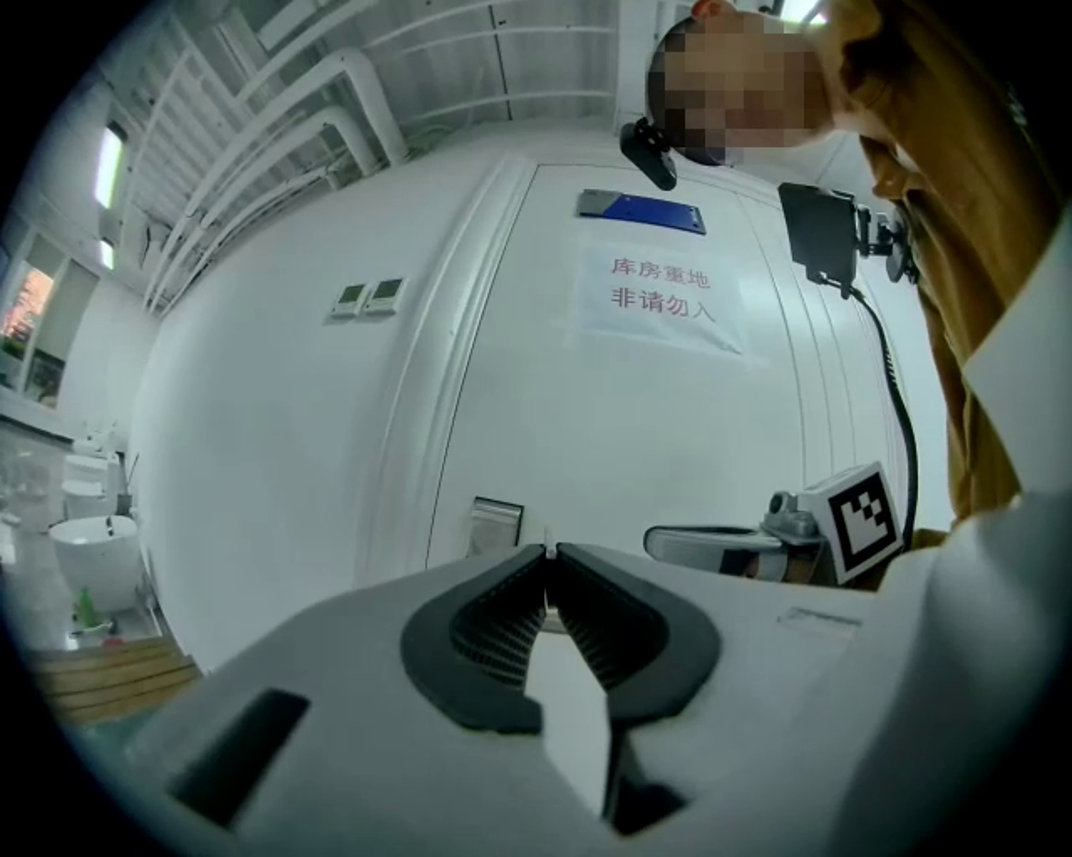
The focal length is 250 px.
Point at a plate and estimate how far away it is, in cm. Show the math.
Position in the image: (494, 524)
Edge pixels: (471, 526), (520, 531)
Span in the image = √((520 − 471)² + (531 − 526)²) = 49 px
Real span ≈ 6.7 cm
Distance from the camera = focal length × real span ÷ span in the image = 250 × 6.7 ÷ 49 = 34.2 cm
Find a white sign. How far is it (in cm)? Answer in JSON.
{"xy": [662, 297], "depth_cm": 38.9}
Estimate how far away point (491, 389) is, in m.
0.379
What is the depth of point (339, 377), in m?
0.407
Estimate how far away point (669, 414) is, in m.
0.345
